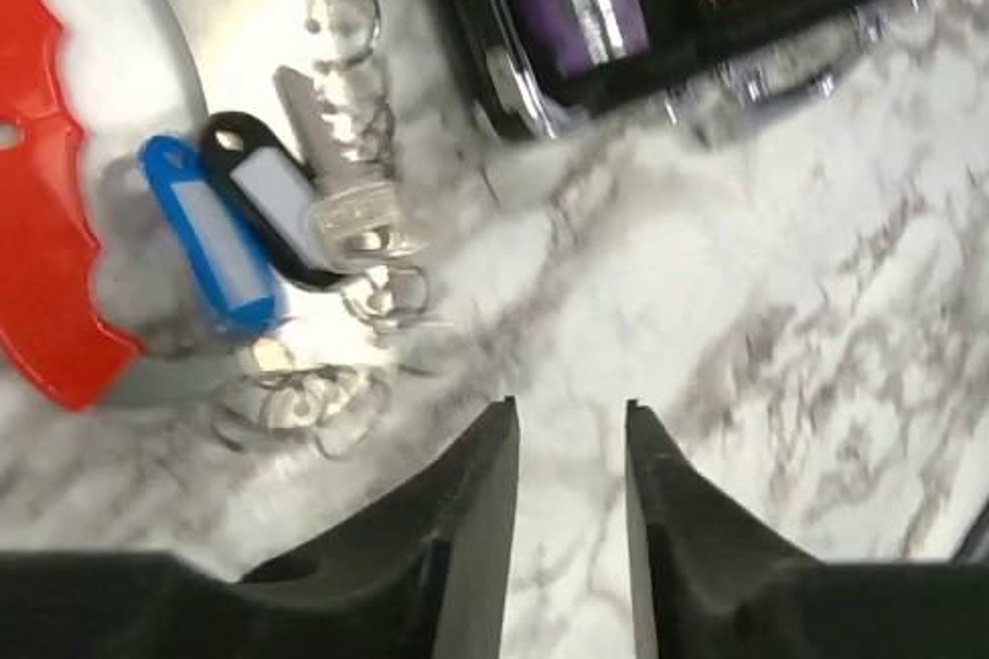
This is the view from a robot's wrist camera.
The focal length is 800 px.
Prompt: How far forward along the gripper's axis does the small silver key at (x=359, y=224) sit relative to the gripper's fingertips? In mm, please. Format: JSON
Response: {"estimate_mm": 78}

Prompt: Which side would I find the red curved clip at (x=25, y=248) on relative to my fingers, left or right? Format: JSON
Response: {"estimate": "left"}

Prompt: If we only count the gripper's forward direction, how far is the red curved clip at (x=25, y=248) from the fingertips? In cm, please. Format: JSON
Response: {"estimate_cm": 3.7}

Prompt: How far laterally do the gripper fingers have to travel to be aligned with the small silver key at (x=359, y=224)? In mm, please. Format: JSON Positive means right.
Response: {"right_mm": -60}

